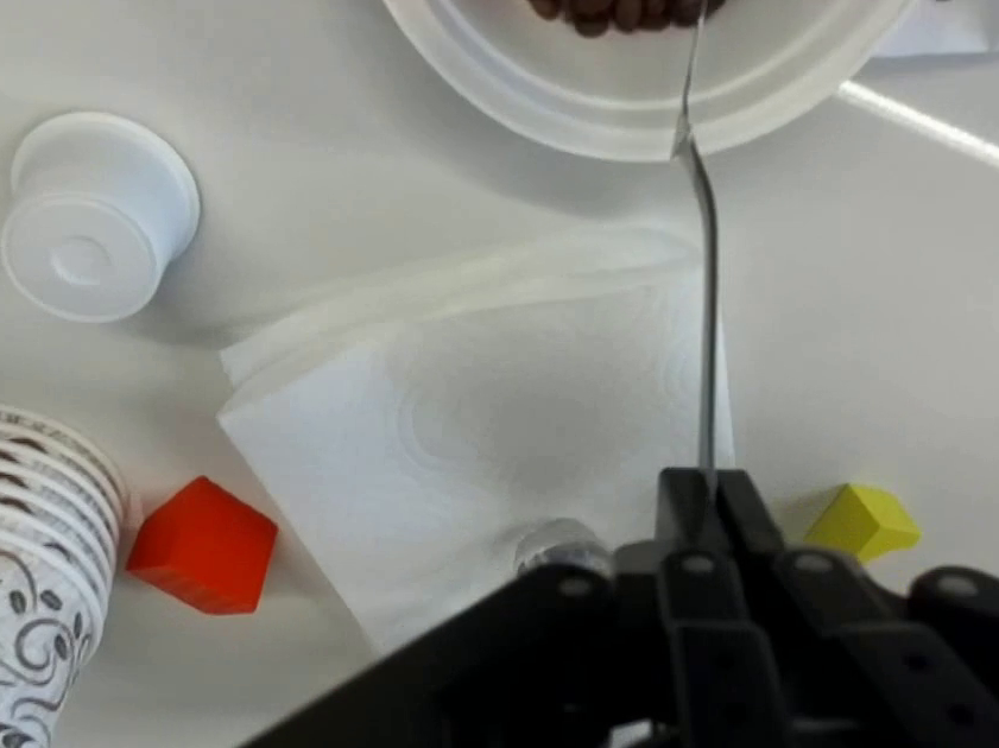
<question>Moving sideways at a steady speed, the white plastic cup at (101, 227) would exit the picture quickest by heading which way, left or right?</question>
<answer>left</answer>
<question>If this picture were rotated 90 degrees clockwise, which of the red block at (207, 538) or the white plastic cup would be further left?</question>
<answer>the red block</answer>
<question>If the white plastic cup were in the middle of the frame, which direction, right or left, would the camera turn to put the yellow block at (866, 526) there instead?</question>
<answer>right</answer>
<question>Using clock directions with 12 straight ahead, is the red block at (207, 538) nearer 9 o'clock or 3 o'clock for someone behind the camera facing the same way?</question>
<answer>9 o'clock</answer>
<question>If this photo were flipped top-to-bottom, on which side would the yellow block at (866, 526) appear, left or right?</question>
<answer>right</answer>
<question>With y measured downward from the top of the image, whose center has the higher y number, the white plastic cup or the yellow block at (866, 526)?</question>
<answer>the yellow block</answer>
